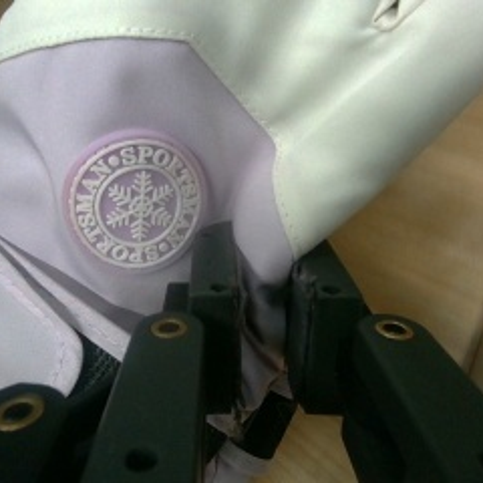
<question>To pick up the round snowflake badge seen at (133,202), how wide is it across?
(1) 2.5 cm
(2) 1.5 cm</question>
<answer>(1) 2.5 cm</answer>
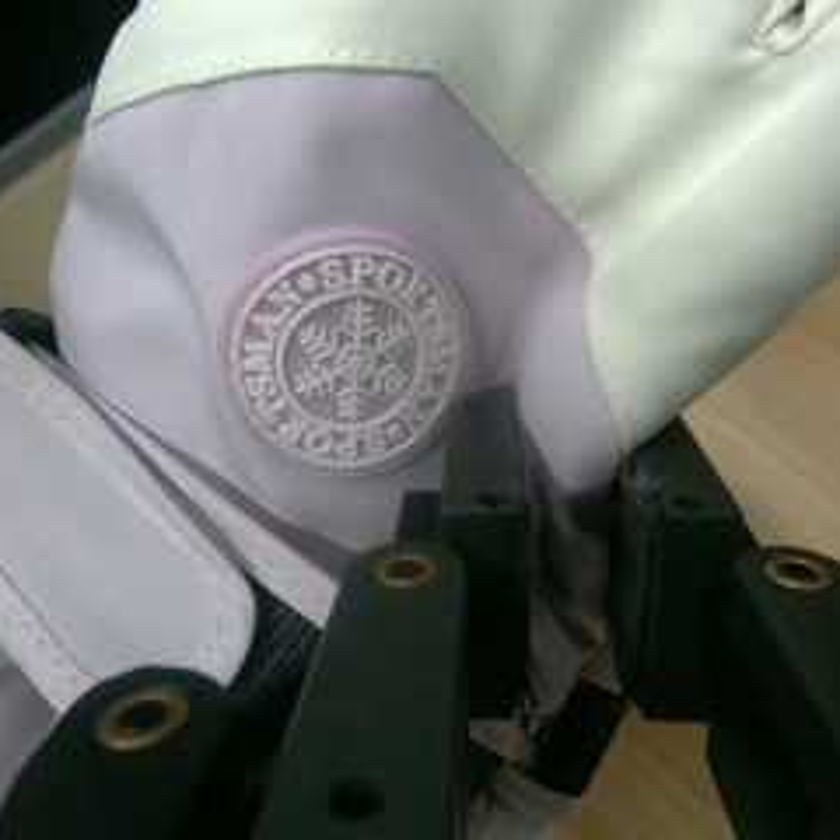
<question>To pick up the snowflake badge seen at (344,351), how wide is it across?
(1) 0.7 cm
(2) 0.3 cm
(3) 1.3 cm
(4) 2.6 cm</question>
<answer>(4) 2.6 cm</answer>
